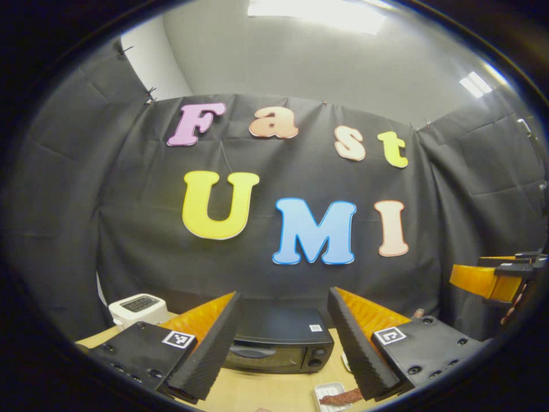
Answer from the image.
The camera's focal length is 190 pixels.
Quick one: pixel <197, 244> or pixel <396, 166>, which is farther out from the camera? pixel <396, 166>
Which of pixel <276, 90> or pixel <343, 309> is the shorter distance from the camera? pixel <343, 309>
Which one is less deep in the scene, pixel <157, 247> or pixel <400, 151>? pixel <157, 247>
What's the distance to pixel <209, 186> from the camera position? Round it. 76 centimeters
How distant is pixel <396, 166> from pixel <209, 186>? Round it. 100 centimeters
